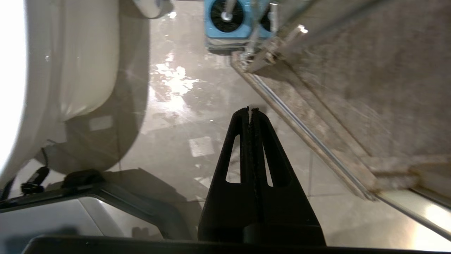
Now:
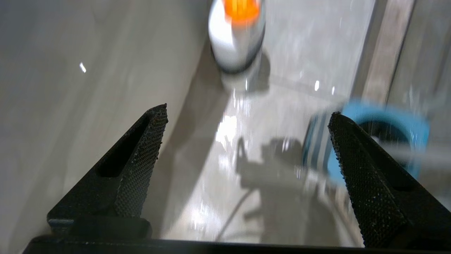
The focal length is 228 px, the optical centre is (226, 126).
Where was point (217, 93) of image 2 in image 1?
[138, 23]
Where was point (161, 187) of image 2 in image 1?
[126, 100]
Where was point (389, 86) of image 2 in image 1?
out of view
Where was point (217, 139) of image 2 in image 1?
[151, 55]
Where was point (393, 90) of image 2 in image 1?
out of view
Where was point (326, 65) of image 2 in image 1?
out of view
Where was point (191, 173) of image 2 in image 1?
[142, 83]
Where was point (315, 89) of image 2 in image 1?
out of view
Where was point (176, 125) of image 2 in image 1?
[119, 54]
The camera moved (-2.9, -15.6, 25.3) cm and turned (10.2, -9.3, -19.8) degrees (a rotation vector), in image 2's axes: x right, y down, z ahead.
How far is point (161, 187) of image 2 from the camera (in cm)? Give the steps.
In image 1: (126, 100)
Lens distortion: small
Corrected for the turn = (126, 100) rotated by (-10.2, 9.3, 19.8) degrees = (175, 116)
Shift in y = 116 − 187 = -71 px
Pixels from centre = 116 − 126 = -10 px
Depth = (focal length × move down − pixels from centre × move ahead) ÷ shift = (228 × (-15.6) − (-10) × 25.3) ÷ (-71) = (-3556.8 − (-253)) ÷ (-71) = -3303.8 ÷ (-71) = 46.5 cm
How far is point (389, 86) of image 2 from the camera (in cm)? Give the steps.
In image 1: out of view, so can't triangulate
Estimated depth ≈ 37.6 cm
